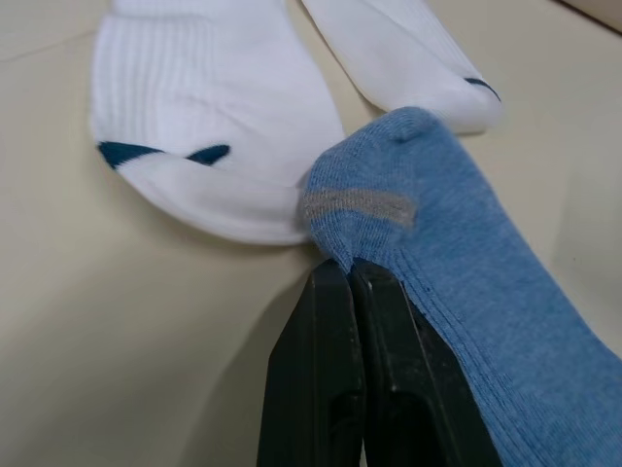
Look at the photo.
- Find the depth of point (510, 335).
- 103 millimeters
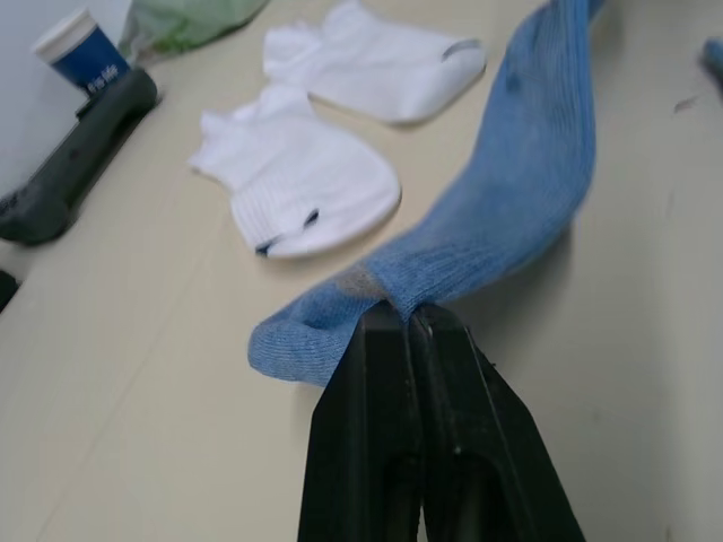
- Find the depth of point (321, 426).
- 64 millimeters
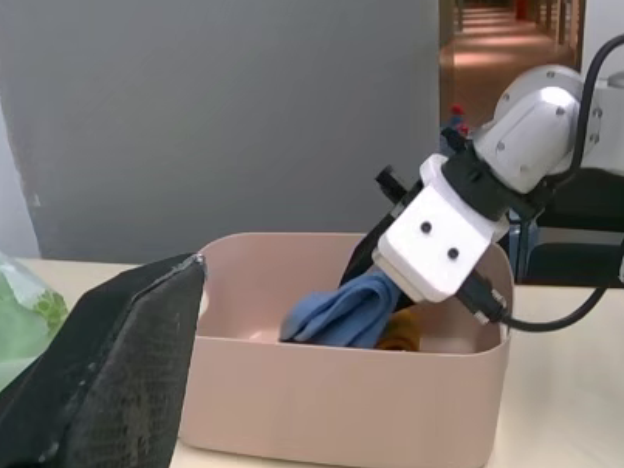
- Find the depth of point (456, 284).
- 315 millimeters
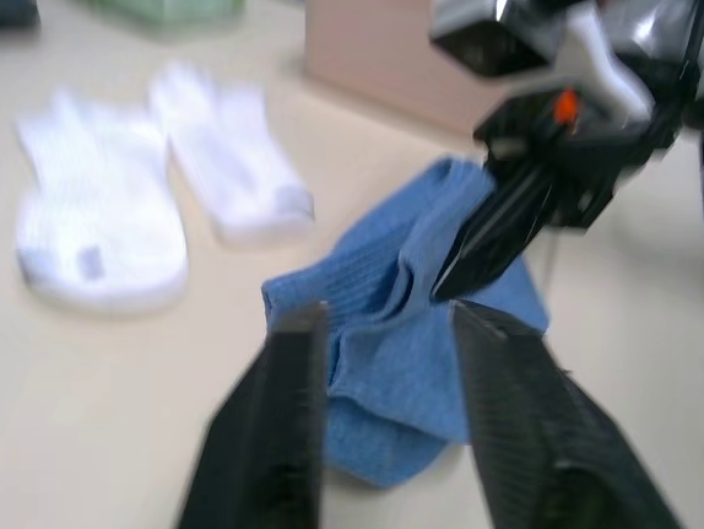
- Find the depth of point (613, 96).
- 203 millimeters
